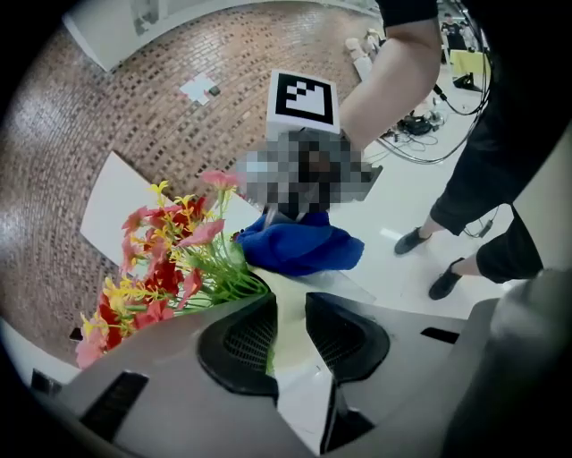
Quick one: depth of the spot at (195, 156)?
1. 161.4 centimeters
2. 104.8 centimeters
2

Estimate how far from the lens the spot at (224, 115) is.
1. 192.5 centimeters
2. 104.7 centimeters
2

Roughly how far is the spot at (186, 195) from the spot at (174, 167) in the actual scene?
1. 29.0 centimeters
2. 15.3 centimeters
1

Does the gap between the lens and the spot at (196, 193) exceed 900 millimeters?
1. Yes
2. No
1

